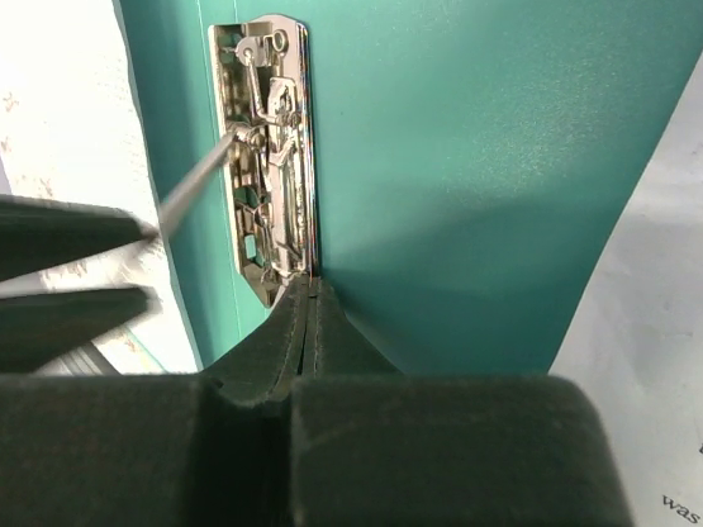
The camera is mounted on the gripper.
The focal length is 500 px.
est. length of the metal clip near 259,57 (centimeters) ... 7.7
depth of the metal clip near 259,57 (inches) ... 5.1
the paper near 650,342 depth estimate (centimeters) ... 8.2
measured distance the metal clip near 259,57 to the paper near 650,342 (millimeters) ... 108
